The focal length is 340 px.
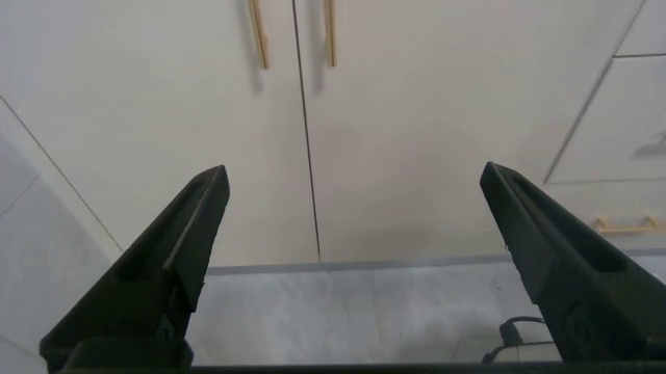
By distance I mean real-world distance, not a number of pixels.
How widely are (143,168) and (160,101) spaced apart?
13.7 centimetres

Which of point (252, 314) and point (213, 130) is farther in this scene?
point (252, 314)

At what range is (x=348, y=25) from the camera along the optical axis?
387 millimetres

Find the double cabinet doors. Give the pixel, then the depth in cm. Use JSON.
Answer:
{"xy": [302, 124], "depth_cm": 47.9}

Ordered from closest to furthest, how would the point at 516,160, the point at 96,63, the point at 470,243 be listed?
1. the point at 96,63
2. the point at 516,160
3. the point at 470,243

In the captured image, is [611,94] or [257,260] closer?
[611,94]

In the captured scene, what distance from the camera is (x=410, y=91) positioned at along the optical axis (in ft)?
1.478

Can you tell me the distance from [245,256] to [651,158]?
0.755m

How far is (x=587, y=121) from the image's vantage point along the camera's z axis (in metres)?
0.495

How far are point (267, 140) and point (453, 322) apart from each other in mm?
563

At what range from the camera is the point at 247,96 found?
0.447 meters

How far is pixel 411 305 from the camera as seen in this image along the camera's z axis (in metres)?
0.759

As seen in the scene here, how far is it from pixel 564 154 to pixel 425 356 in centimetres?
47.1

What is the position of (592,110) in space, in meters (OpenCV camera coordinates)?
(0.379, -0.120, 0.482)

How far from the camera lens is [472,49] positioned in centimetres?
41.2

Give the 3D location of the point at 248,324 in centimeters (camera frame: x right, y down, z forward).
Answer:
(-18.5, 29.4, 74.8)

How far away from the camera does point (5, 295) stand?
1.570 feet

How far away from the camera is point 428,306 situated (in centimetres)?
75.7
